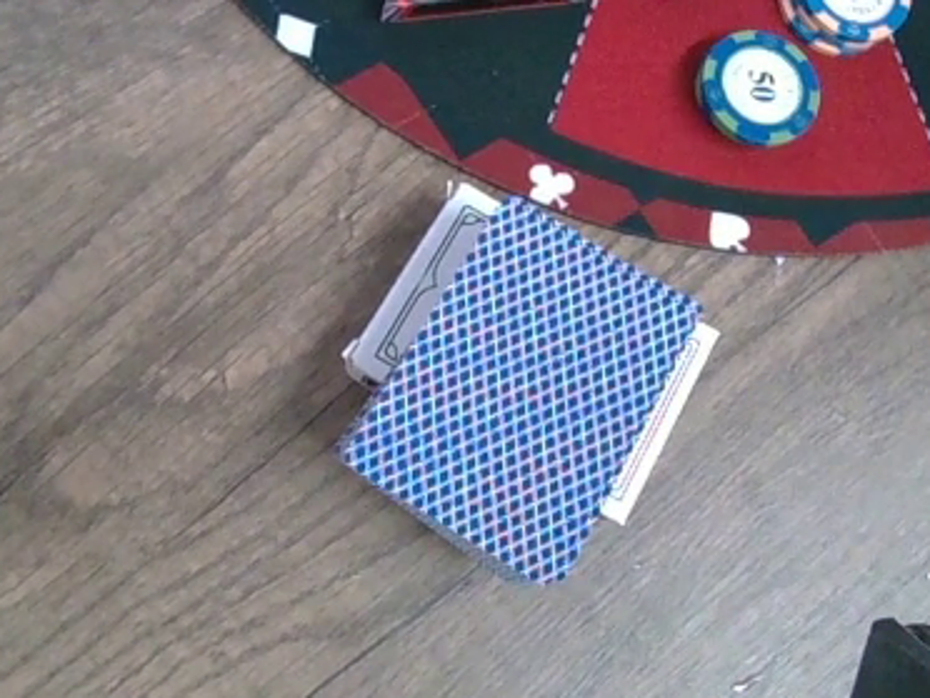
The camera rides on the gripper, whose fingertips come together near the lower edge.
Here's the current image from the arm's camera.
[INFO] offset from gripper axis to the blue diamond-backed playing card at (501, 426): Right: 26 mm / down: 58 mm.
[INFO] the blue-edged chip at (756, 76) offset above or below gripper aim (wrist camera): Up: 14 mm.
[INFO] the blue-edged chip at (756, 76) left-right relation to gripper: Right.
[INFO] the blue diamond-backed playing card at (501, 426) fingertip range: 163 mm.
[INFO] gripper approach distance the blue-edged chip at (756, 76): 251 mm.
